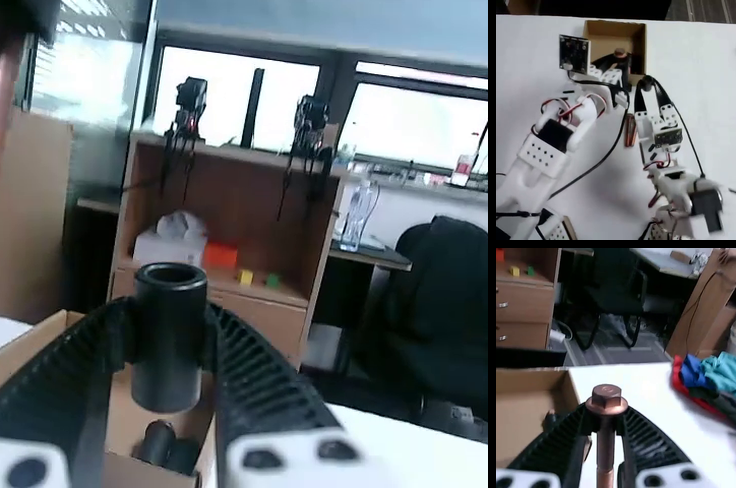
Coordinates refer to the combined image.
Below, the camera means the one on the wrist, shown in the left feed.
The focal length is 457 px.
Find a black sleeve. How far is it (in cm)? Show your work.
Location: (170, 341)
Endpoints: (166, 413), (171, 263)
Size in pixels = √((171 − 166)² + (413 − 263)²) = 150 px
Real size ≈ 4.4 cm
Distance from the camera = focal length × real size / size in pixels = 457 × 4.4 / 150 = 13.4 cm
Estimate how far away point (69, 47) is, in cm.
171.0
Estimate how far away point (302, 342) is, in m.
1.493
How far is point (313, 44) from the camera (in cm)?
264.1
